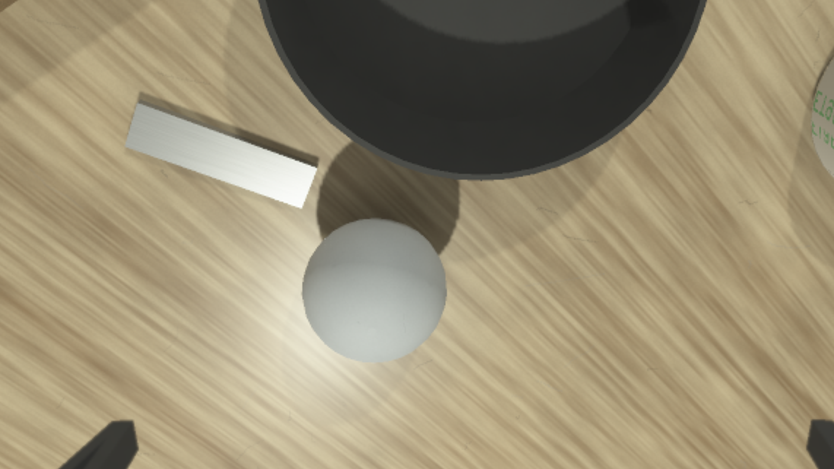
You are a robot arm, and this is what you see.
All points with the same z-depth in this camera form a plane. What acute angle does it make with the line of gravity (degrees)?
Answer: About 62°
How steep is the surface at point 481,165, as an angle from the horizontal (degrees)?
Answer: About 89°
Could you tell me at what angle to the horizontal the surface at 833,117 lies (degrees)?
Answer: About 90°
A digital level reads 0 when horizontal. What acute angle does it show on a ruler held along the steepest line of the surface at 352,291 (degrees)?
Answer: About 35°
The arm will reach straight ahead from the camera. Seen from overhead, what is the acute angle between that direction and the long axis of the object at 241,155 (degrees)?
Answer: About 67°
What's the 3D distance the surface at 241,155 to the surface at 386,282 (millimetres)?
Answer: About 80 mm
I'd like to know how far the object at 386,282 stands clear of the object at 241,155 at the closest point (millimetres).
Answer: About 17 mm
